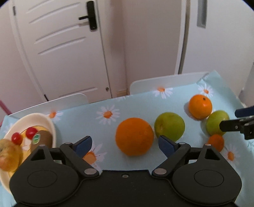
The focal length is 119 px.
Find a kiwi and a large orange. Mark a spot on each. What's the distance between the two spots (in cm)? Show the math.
Kiwi: pixel (41, 140), depth ≈ 16.8 cm
Large orange: pixel (134, 136), depth ≈ 16.6 cm
Difference in the image plane ≈ 16.3 cm
Depth difference = 16.8 - 16.6 = 0.2 cm
Straight-line distance = √(difference in the image plane² + depth difference²) = √(16.3² + 0.2²) = 16.3 cm
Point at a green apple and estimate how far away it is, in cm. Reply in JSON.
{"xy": [170, 126], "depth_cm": 17.5}
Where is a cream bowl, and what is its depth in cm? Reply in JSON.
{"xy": [46, 123], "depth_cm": 21.8}
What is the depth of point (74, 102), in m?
0.265
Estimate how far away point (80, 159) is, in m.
0.072
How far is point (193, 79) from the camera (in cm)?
30.8
